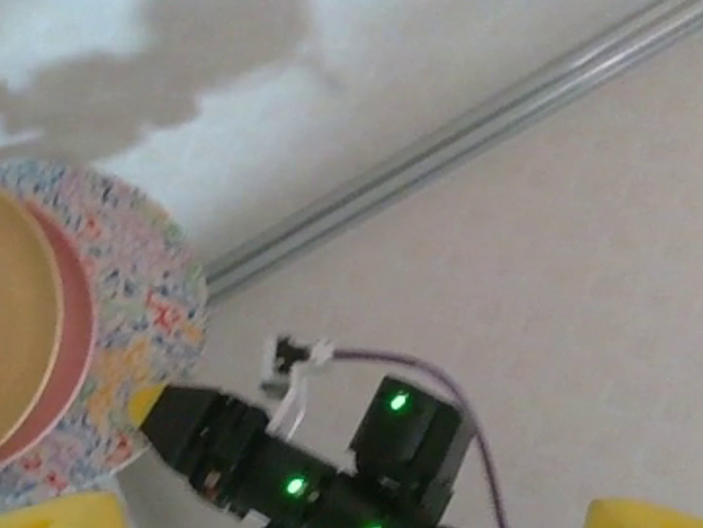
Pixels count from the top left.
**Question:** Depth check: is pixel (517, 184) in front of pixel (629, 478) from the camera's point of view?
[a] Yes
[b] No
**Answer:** b

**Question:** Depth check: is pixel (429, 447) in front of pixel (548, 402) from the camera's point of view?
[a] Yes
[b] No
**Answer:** a

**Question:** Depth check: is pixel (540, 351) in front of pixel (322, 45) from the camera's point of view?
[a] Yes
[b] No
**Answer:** b

